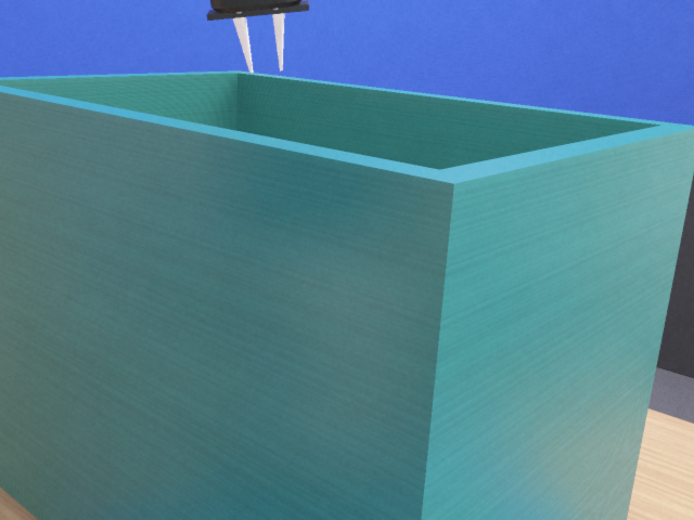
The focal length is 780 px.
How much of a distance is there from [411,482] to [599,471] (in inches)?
6.18

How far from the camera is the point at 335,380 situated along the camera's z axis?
0.238m

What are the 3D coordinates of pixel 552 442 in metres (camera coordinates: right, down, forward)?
(0.077, 0.069, 0.295)

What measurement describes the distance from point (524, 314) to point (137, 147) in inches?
5.85

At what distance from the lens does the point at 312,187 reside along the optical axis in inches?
9.00

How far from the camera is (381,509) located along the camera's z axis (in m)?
0.237

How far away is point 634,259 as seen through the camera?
0.318 meters

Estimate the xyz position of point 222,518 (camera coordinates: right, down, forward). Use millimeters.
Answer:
(-47, 98, 292)

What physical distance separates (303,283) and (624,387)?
181 mm

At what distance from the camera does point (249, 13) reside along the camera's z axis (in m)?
0.720

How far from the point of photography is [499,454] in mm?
259

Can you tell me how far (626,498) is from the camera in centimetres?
39.5

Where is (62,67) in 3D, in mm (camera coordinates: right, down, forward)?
(-1014, -686, 2737)

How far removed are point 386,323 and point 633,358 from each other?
6.87 inches

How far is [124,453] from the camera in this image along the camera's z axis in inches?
13.01

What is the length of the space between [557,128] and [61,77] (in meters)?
0.262

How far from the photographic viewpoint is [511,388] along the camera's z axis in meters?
0.254
